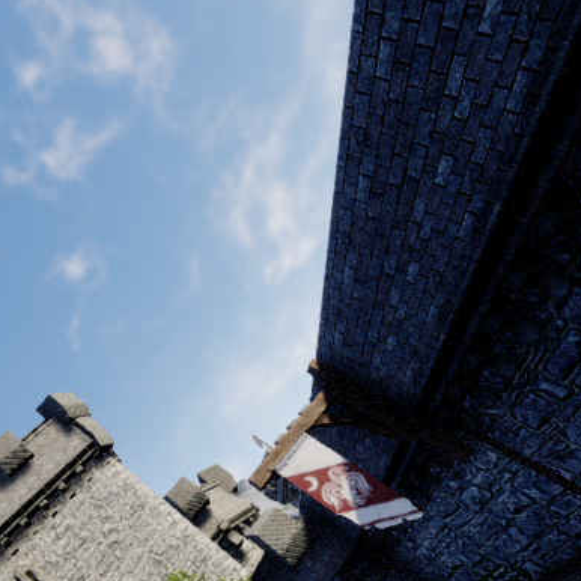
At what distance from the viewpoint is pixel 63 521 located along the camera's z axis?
722 inches

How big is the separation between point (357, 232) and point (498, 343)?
3.22m

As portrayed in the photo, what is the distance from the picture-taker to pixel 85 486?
1949 cm

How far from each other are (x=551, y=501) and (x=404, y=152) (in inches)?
322

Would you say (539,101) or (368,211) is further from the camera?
(368,211)

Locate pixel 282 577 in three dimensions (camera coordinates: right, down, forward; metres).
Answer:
(-0.32, 10.85, 16.90)

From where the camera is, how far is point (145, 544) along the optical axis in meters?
17.9

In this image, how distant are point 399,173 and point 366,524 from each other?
6.23 metres

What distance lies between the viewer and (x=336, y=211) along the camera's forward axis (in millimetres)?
8781

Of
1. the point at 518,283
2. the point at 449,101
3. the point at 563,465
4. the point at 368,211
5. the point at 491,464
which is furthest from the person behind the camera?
the point at 491,464

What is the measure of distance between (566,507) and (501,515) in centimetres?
186

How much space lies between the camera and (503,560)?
1288 centimetres

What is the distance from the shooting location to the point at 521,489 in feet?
35.4

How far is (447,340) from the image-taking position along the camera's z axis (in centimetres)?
894

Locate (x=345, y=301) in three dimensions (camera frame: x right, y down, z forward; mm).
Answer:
(1051, 305, 9976)

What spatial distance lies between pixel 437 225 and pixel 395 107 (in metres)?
1.80

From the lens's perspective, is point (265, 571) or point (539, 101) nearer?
point (539, 101)

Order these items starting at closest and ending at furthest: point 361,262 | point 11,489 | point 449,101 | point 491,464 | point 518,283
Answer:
point 449,101 < point 518,283 < point 361,262 < point 491,464 < point 11,489

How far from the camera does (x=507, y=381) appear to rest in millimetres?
9347

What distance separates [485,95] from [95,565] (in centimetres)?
1981

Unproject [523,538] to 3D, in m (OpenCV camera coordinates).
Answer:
(5.65, 6.15, 11.78)

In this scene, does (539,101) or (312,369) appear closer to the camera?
(539,101)

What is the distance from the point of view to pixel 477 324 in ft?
27.7
